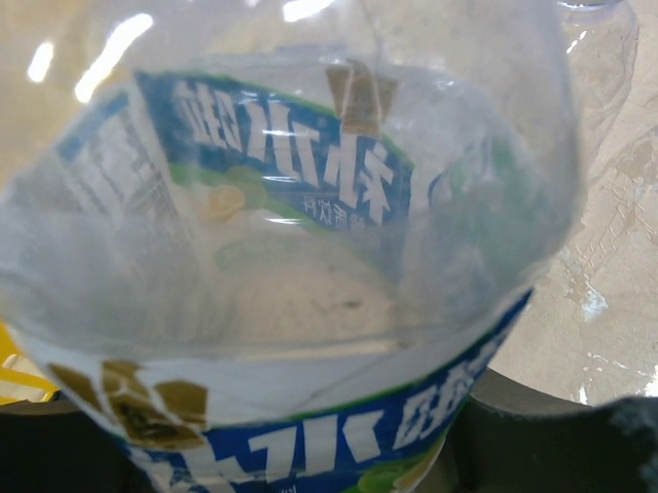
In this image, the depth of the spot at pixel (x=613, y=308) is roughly 26.7 cm.
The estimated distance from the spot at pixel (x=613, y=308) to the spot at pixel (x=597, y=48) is 27.4 cm.
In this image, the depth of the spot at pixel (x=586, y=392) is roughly 24.5 cm.
